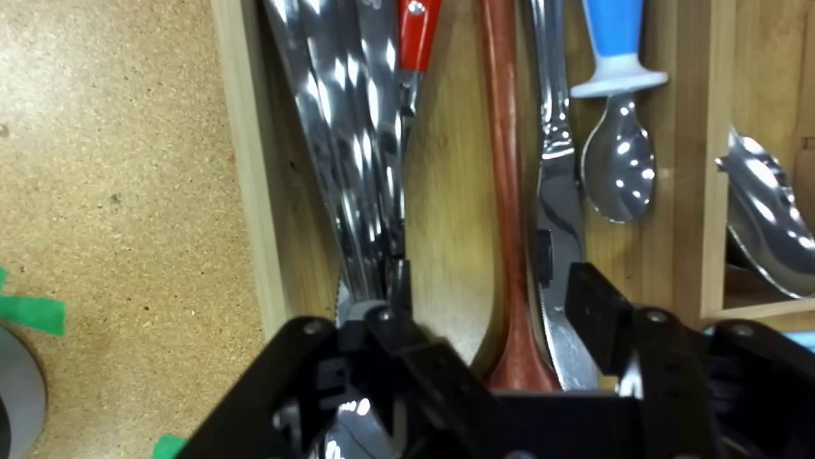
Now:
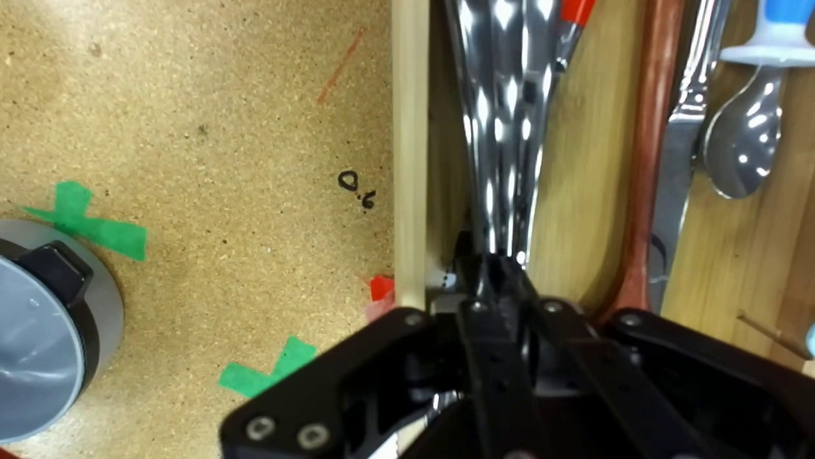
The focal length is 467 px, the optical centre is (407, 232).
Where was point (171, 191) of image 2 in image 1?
[88, 262]
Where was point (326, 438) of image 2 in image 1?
on the gripper
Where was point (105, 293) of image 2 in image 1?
[17, 374]
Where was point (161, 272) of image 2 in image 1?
[83, 346]
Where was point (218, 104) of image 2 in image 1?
[129, 172]
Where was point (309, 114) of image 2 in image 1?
[221, 174]
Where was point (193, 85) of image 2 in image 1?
[102, 155]
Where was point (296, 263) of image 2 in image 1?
[222, 324]
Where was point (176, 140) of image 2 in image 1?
[90, 211]
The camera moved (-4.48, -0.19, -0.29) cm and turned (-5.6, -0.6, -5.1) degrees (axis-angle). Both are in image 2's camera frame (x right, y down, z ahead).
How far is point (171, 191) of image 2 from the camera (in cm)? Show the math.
Match in image 1: (88, 262)
Lens distortion: small
Corrected for the turn = (88, 262) rotated by (5.6, 0.6, 5.1) degrees = (95, 188)
Shift in x = 95 - 171 = -76 px
Pixels from centre = 95 - 407 = -312 px
Depth = (focal length * move right - pixels from centre * move ahead) / shift = (467 * (-4.48) - (-312) * (-0.29)) / (-76) = (-2092.16 - 90.48) / (-76) = -2182.64 / (-76) = 28.7 cm
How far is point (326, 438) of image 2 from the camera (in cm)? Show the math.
Match in image 1: it moves with the camera, so can't triangulate
Depth by eye: about 8.6 cm
